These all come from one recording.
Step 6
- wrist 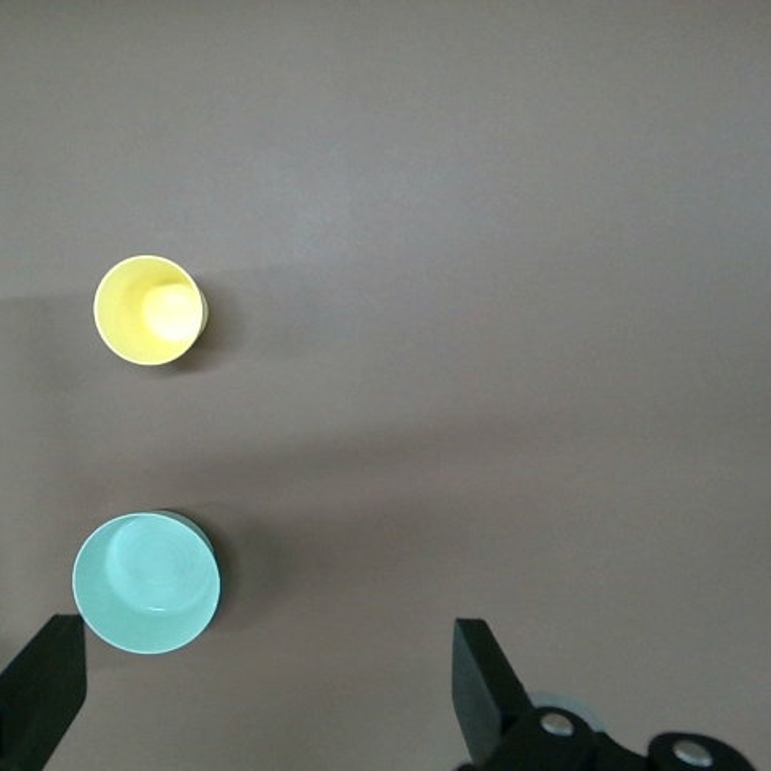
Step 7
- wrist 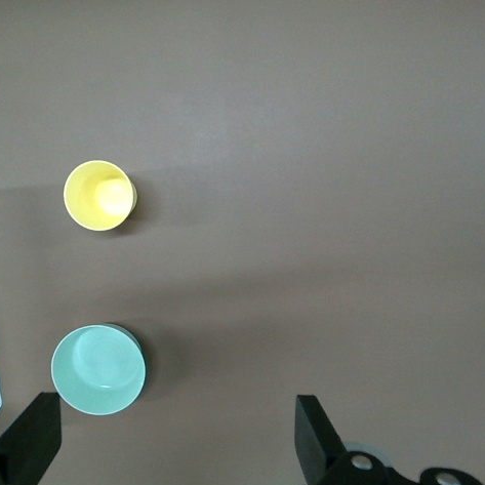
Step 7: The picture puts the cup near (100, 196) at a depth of 50.9 centimetres.
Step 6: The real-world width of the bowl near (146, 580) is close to 12.2 centimetres.
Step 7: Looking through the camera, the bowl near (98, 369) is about 54.5 centimetres away.
